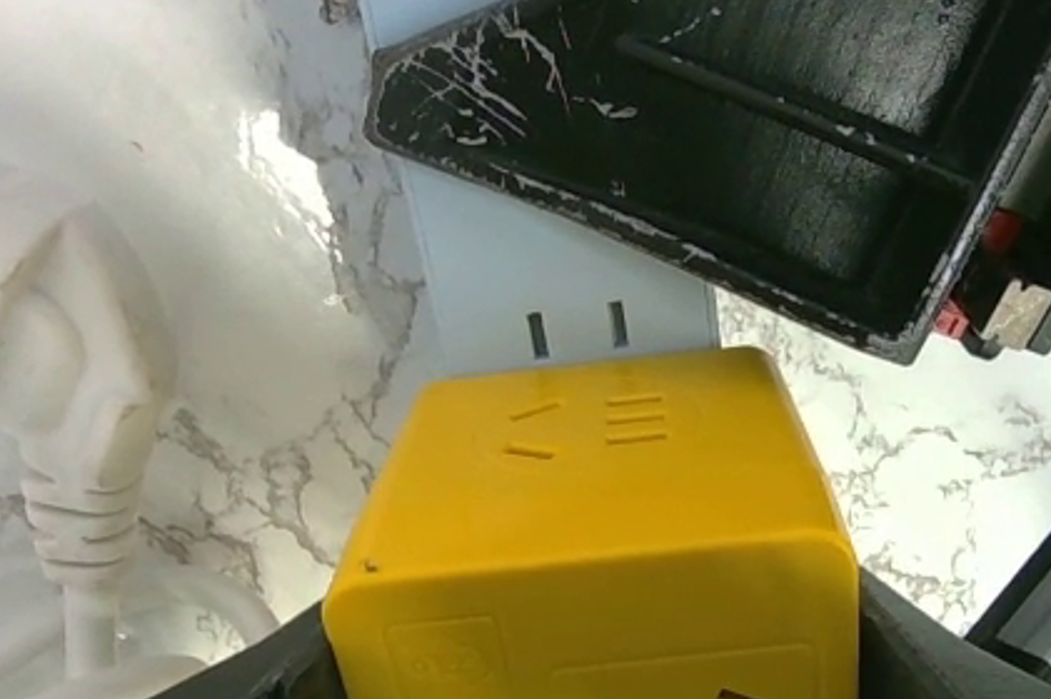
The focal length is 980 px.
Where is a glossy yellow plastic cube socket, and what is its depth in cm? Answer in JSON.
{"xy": [592, 600], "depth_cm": 10.6}
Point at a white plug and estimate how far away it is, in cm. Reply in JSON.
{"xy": [31, 338], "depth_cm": 12.2}
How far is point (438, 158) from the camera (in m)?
0.13
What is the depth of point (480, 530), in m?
0.11
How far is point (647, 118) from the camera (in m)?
0.13
